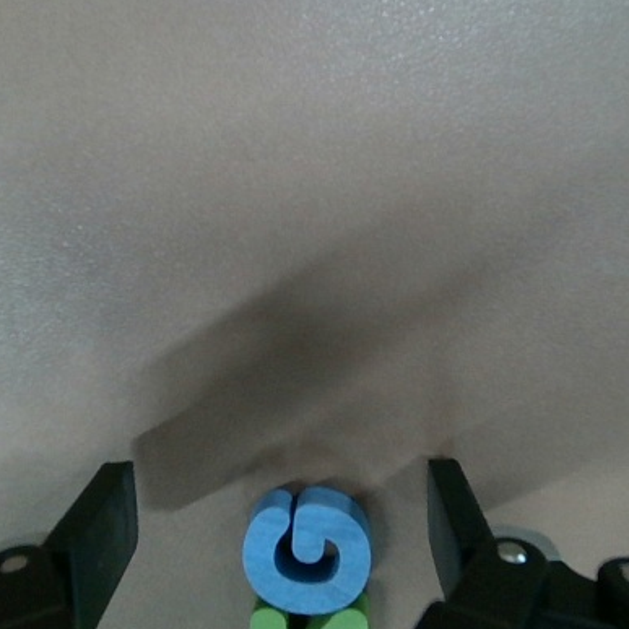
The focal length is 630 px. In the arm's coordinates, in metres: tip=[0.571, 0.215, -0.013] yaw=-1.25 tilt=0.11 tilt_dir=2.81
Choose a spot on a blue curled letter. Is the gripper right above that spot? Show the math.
Blue curled letter: pixel (307, 543)
Where the gripper would land: (280, 481)
Error right in the picture ≈ 0.008 m
Error up in the picture ≈ -0.008 m
Picture right, in the arm's axes = (cos(yaw), sin(yaw)) = (cos(-1.25), sin(-1.25)) = (0.315, -0.949)
Picture up, in the arm's axes = (-sin(yaw), cos(yaw)) = (0.949, 0.315)
Move = error right × picture right + error up × picture up = 0.008 × (0.315, -0.949) + (-0.008) × (0.949, 0.315) = (-0.005, -0.010) m
Target = tip + move = (0.571, 0.215) + (-0.005, -0.010) = (0.566, 0.205) m
Distance to move = √((-0.005)² + (-0.010)²) = 0.011 m
Lined up (within 0.02 m)? 0.011 < 0.02, so yes
